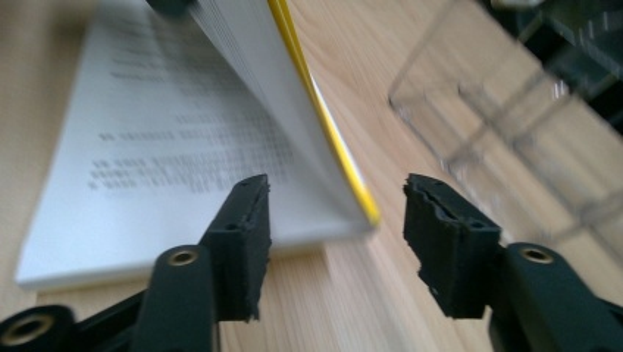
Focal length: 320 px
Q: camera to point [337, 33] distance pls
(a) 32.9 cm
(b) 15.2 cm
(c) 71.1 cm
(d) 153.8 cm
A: a
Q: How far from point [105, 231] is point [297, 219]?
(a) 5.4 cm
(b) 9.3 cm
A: b
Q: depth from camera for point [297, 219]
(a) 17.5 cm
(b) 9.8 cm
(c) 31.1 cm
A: a
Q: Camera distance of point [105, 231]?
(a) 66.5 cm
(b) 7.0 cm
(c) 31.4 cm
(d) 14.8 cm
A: d
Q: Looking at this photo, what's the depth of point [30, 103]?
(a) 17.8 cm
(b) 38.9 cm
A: a
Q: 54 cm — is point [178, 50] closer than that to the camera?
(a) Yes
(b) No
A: a
